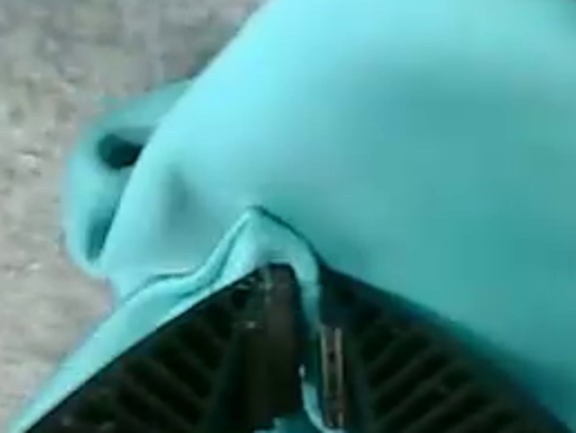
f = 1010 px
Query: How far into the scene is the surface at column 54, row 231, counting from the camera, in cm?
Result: 14.2
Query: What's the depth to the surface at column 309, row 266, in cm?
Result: 12.8
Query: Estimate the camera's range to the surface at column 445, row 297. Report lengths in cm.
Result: 12.5
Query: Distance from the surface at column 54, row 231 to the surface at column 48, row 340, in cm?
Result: 2.1
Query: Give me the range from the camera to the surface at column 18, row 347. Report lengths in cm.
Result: 15.7
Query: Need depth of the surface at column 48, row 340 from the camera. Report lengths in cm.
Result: 15.6
